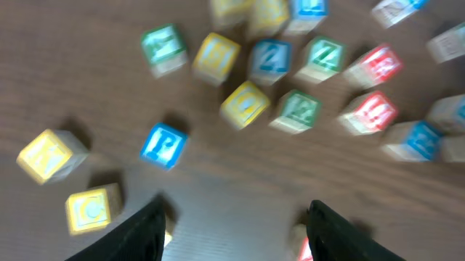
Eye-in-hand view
- To make the centring error on the yellow block located at column 44, row 156 worse, should the camera be rotated left or right?
- right
- Scanning the picture left to right like English text, which would you reach first, the blue-bordered wooden cube located at column 165, row 142 or the yellow block located at column 44, row 156?
- the yellow block
